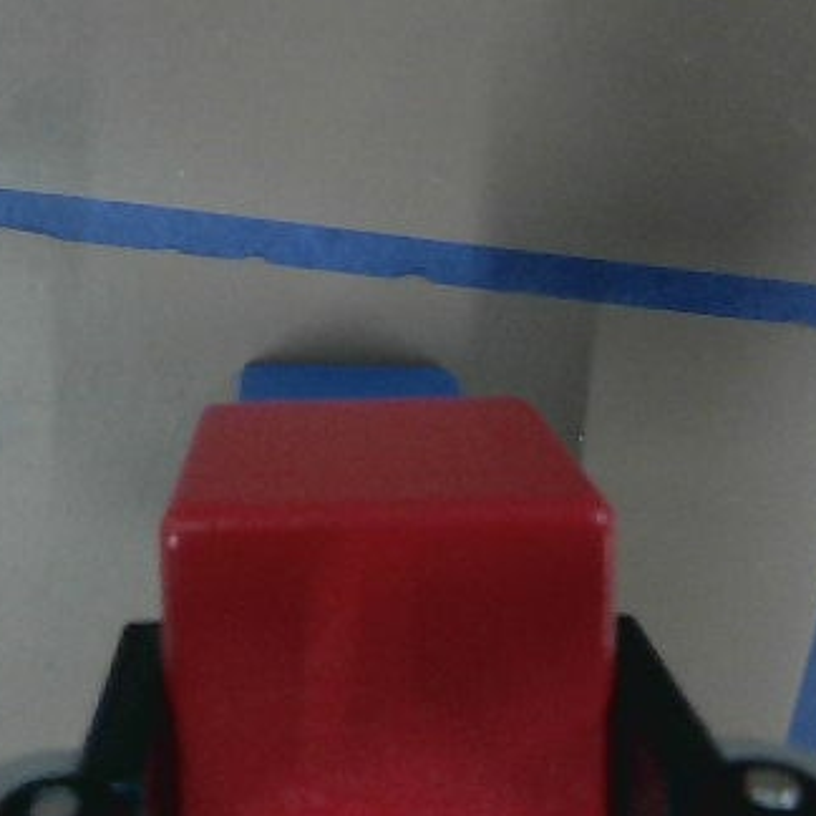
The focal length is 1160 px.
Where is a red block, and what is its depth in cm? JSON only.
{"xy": [389, 638], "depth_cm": 12.5}
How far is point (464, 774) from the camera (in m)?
0.13
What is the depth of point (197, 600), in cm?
12.4
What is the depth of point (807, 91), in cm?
25.0
